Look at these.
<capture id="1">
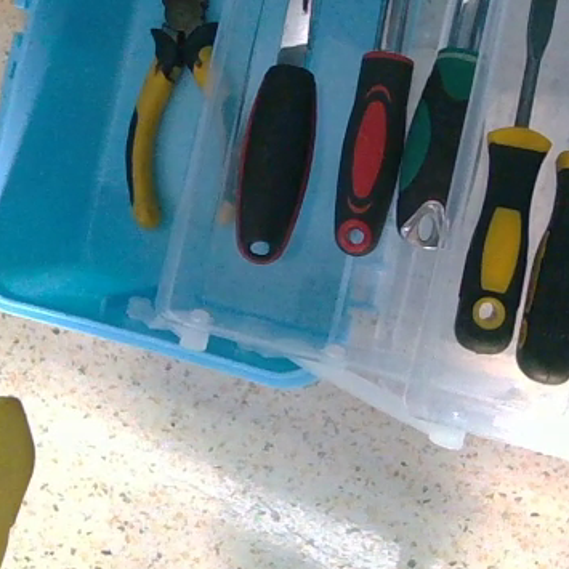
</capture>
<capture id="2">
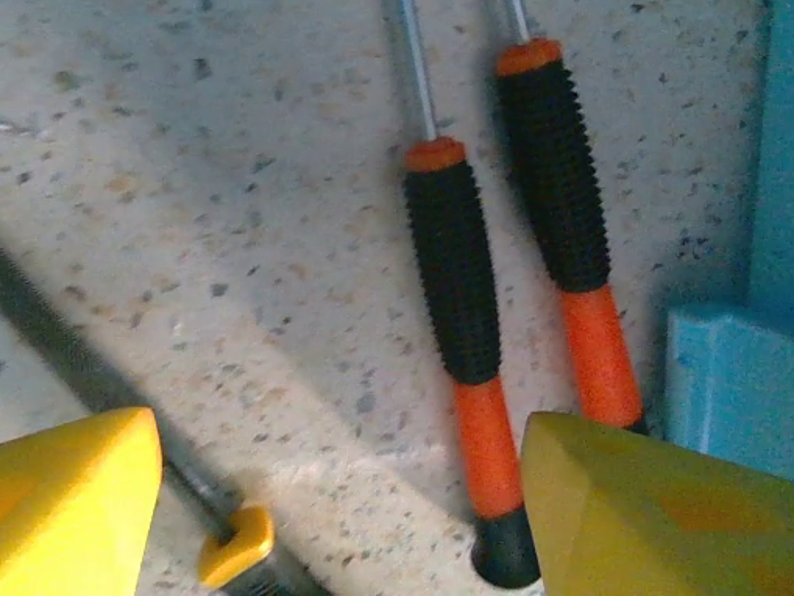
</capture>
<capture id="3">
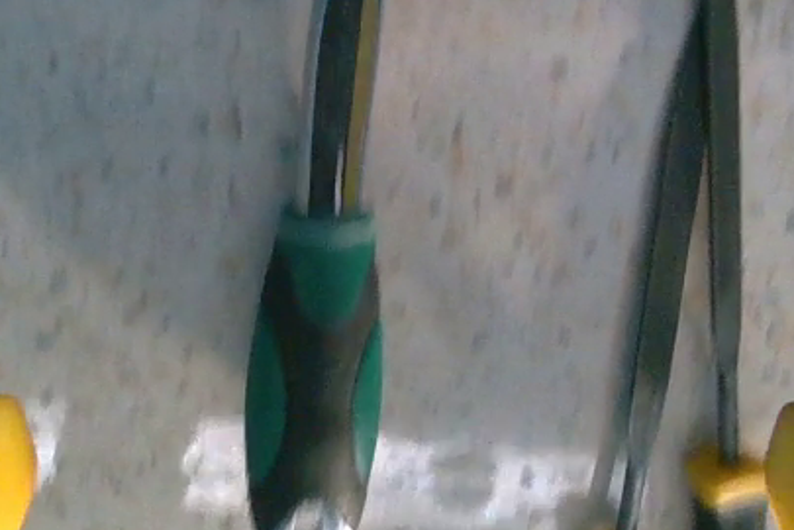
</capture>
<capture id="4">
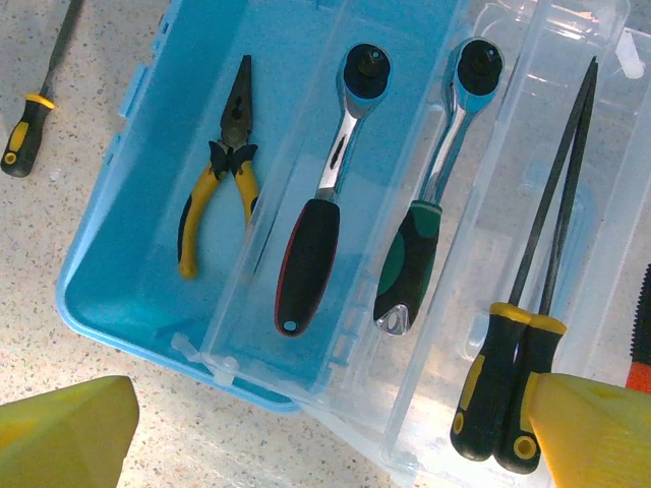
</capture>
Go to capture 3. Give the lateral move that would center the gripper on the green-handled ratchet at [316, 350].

0.013 metres left

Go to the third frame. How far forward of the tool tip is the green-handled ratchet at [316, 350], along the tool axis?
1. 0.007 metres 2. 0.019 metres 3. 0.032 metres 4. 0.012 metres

3.

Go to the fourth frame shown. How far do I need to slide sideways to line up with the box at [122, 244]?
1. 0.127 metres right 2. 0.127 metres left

2.

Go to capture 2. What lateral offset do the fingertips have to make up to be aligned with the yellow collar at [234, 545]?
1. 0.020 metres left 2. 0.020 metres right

1.

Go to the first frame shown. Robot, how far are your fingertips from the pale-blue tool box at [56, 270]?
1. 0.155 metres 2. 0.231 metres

2.

